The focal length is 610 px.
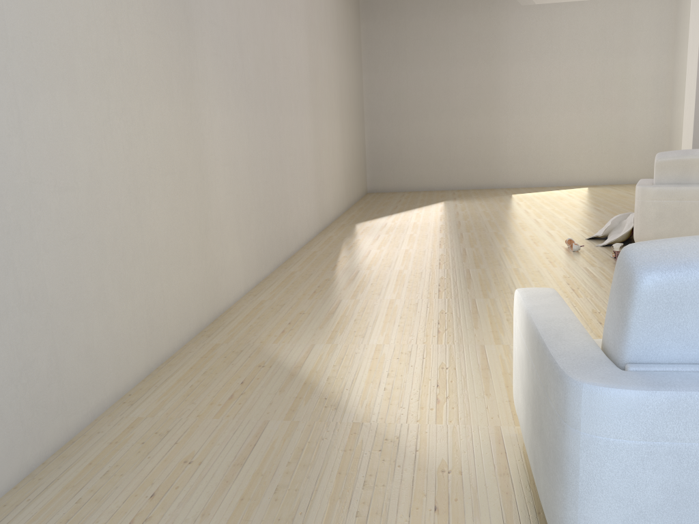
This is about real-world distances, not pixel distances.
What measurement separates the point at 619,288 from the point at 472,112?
33.7ft

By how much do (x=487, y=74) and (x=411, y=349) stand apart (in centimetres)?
894

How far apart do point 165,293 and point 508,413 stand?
182cm

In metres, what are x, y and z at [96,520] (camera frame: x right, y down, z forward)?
(-0.76, 0.78, 1.83)

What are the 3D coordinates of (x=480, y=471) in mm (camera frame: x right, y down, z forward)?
(429, 687, 1987)

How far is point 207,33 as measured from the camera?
378 cm

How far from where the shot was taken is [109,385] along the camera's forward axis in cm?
262

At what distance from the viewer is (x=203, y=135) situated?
368cm

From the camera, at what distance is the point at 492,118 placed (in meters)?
11.1

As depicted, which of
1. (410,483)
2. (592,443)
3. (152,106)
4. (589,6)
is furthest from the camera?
(589,6)

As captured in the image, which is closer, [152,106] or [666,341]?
[666,341]

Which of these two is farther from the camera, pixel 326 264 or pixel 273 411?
pixel 326 264

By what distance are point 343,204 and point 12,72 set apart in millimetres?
6808

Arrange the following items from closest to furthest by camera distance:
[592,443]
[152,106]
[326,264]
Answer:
1. [592,443]
2. [152,106]
3. [326,264]

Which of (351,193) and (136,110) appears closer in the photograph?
(136,110)

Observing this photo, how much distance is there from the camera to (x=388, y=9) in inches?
430

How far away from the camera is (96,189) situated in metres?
2.54

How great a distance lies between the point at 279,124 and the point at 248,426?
11.7ft

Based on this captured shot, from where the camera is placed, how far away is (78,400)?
7.86 ft

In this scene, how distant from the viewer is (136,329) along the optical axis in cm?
285

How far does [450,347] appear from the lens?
10.3 feet

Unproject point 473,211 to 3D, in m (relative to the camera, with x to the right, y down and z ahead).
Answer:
(1.70, -0.70, 8.33)

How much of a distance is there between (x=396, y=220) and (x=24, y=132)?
5988 mm
